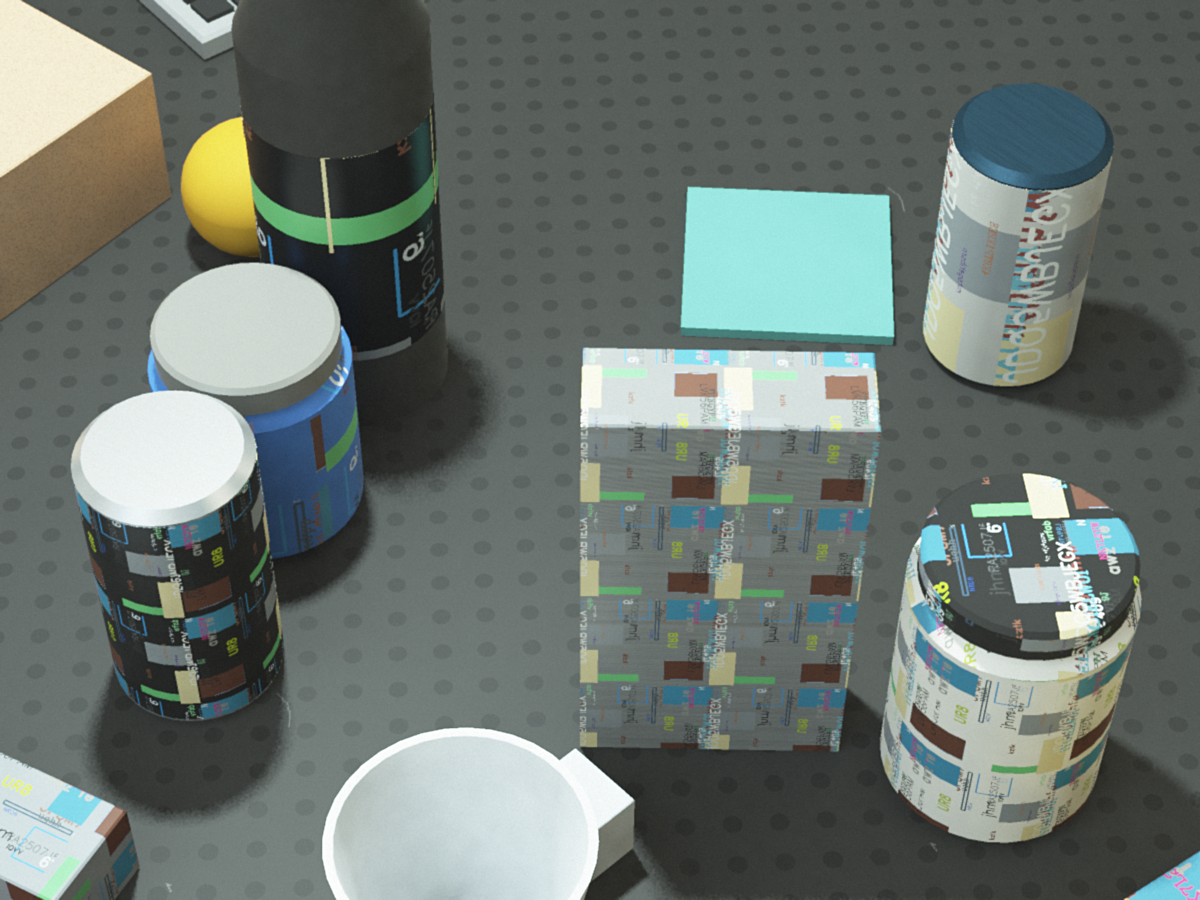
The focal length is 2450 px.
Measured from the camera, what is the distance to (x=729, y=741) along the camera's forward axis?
3.067 ft

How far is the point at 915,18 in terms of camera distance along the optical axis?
1.251 meters

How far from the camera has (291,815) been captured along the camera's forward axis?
0.917 m

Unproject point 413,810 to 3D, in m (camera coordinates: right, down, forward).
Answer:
(-0.065, 0.126, 0.857)

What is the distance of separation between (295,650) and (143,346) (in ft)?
0.619

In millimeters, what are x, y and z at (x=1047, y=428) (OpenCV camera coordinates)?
(193, -9, 1056)

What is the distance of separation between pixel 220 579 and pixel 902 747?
256 mm

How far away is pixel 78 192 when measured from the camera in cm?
109.7

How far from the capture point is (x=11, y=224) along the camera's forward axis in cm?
107.1

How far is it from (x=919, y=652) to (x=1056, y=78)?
0.457 m

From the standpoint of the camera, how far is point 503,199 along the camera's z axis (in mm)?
1154

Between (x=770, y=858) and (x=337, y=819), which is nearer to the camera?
(x=337, y=819)

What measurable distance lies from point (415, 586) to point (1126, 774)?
290 millimetres

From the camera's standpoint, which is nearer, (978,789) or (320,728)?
(978,789)

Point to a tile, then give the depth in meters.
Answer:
(787,266), 1.116 meters

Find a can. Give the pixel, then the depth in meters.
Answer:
[1015, 233], 1.002 meters

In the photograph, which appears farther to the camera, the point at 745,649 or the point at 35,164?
the point at 35,164

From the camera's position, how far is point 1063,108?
1011mm

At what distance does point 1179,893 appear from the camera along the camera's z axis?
861 mm
